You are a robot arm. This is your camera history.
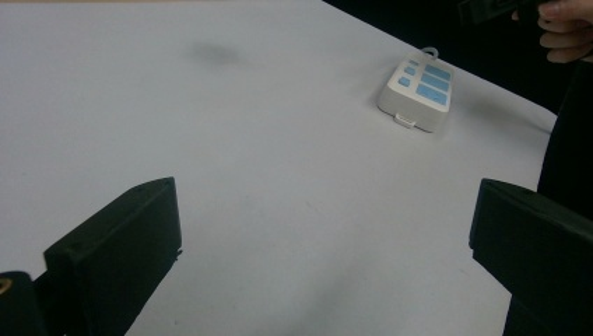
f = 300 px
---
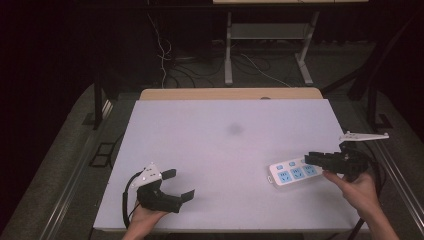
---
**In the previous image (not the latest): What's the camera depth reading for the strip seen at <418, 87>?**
34.6 cm.

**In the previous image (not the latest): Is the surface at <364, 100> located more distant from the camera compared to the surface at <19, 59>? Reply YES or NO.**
YES.

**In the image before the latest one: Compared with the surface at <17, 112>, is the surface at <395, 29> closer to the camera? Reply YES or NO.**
NO.

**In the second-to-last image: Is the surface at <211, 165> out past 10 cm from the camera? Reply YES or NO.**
YES.

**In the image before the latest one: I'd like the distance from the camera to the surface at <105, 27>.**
32.5 cm.

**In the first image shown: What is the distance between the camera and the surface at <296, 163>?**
24.1 cm.

